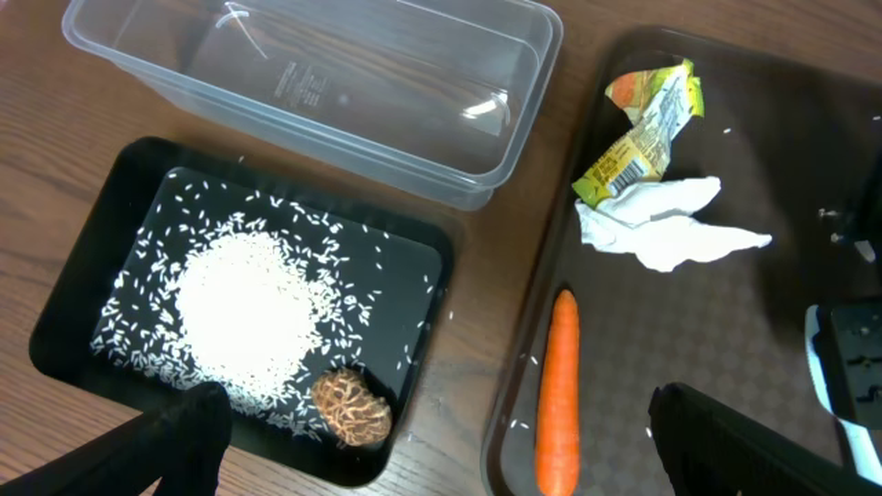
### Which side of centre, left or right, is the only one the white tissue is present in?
right

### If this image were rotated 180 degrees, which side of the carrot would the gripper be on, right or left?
right

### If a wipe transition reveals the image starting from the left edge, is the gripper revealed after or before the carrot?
before

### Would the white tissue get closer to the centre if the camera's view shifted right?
yes

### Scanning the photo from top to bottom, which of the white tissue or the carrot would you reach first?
the white tissue

